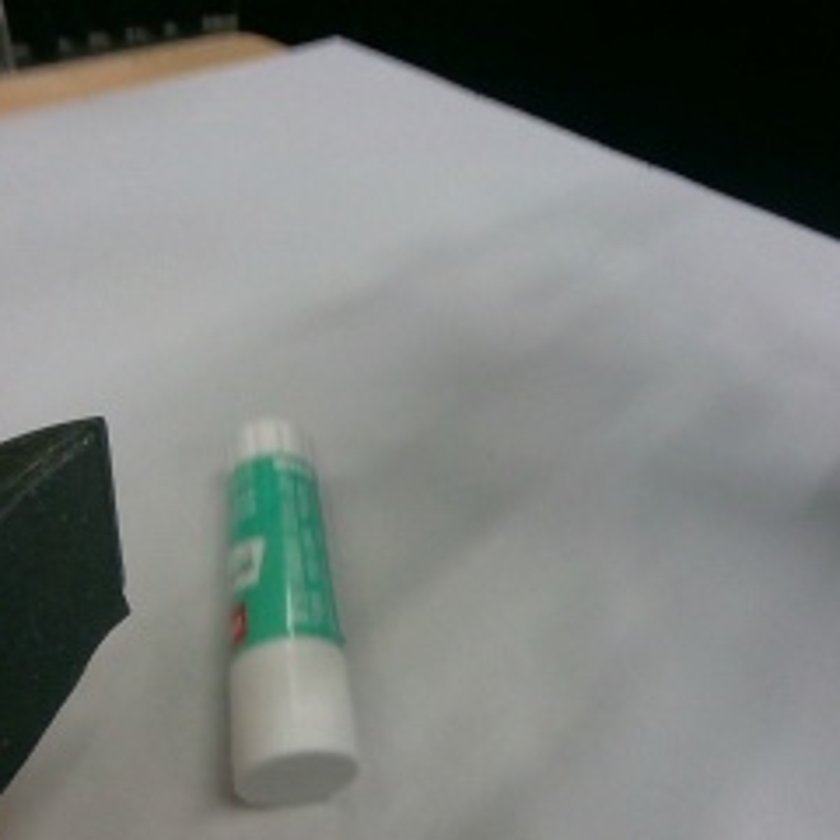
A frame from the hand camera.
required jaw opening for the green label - 0.9 inches
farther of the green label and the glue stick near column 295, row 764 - the green label
